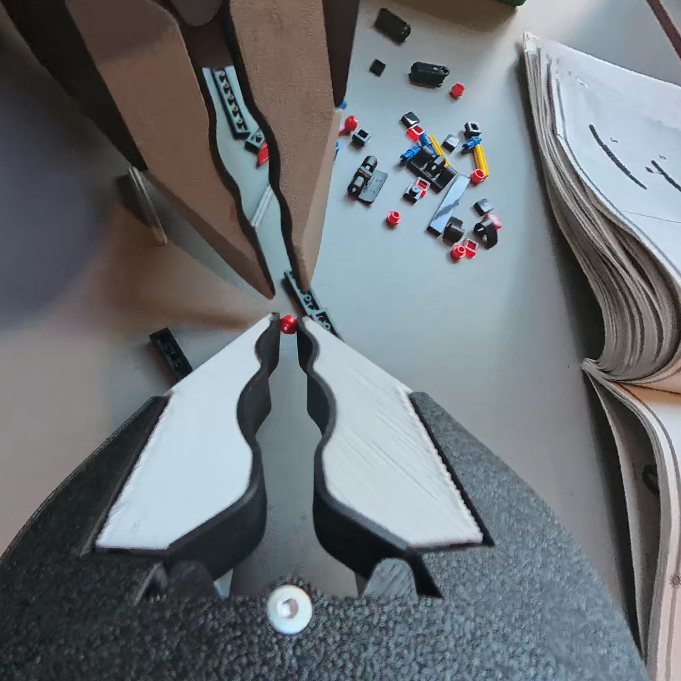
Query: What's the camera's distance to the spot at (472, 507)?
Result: approximately 7.2 centimeters
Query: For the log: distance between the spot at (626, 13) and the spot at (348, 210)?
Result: approximately 37.2 centimeters
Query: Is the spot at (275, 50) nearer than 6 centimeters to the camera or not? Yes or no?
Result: no
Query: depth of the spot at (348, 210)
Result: approximately 20.6 centimeters
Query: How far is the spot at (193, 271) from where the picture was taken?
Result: approximately 16.4 centimeters
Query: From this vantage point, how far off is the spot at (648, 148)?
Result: approximately 29.8 centimeters
